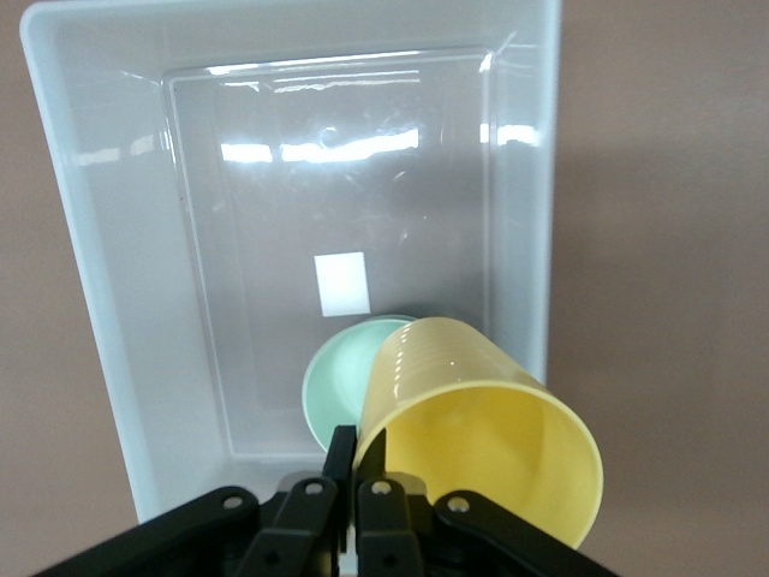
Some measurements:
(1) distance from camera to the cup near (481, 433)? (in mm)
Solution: 207 millimeters
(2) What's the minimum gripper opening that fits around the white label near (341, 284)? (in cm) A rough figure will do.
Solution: 4 centimeters
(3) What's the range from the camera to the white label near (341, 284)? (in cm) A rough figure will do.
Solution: 34 centimeters
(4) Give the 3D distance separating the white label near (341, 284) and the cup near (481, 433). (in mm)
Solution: 169 millimeters
